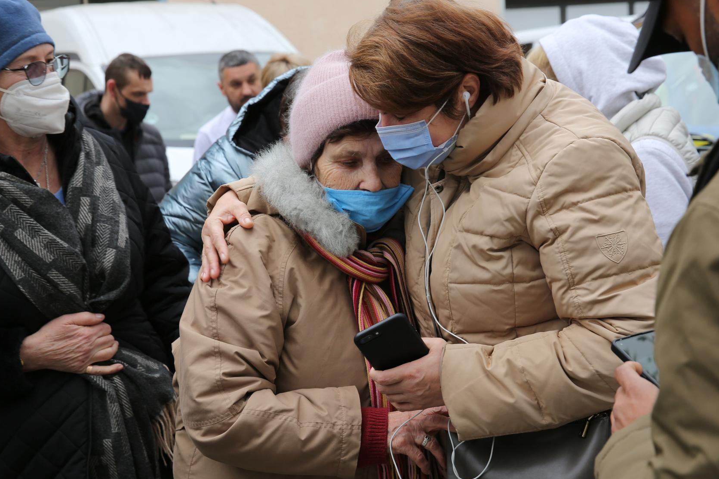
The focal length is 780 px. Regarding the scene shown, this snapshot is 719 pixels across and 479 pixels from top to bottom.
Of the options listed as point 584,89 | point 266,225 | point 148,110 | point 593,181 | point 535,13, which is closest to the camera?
point 593,181

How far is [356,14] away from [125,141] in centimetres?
680

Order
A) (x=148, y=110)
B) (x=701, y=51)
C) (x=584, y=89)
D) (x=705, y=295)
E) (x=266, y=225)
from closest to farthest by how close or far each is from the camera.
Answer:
(x=705, y=295) → (x=701, y=51) → (x=266, y=225) → (x=584, y=89) → (x=148, y=110)

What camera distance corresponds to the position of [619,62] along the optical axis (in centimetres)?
280

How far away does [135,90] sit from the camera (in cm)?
563

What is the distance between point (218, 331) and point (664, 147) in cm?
160

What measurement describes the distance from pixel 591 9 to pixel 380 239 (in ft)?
40.0

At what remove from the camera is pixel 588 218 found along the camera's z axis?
1.63 m

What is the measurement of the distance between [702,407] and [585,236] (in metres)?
0.74

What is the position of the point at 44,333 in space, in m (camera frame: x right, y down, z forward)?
(-0.96, 0.29, 2.39)

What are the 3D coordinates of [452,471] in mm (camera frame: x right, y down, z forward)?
(219, 549, 1827)

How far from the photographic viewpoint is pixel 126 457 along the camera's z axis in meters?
2.51

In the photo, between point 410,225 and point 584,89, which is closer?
point 410,225

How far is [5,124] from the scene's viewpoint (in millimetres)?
2484

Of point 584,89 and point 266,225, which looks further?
point 584,89

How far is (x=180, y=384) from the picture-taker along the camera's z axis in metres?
1.97

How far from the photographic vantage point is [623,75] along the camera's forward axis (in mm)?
2804

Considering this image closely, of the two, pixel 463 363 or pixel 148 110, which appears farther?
pixel 148 110

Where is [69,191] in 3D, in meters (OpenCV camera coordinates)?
(-0.94, -0.15, 2.55)

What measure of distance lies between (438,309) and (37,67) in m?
1.52

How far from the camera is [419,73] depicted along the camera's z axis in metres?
1.78

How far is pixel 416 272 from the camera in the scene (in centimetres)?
194

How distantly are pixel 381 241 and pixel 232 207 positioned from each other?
0.40m
